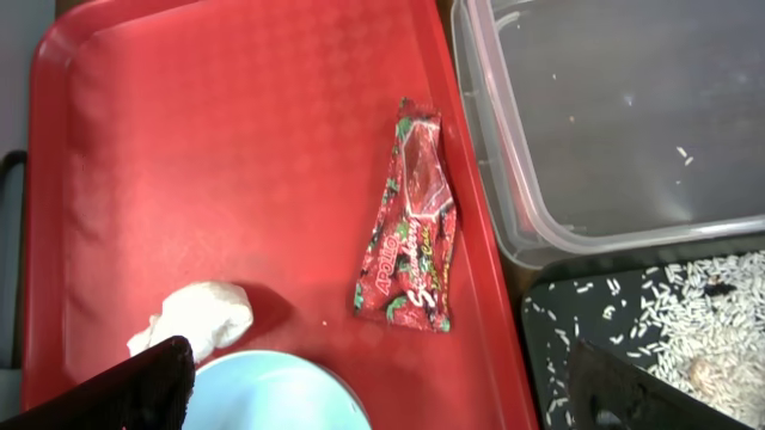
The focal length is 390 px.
closest to fingertips? the tub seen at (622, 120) / the snack wrapper
Reply in plain English. Of the tub and the snack wrapper, the one the claw is nearest to is the snack wrapper.
closest to fingertips? the black tray seen at (622, 313) / the tissue
Reply in plain English. Of the black tray seen at (622, 313) and the tissue, the one the claw is nearest to is the tissue.
closest to fingertips? the red tray seen at (239, 120) / the bowl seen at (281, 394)
Reply in plain English. Of the red tray seen at (239, 120) and the bowl, the one the claw is nearest to is the bowl.
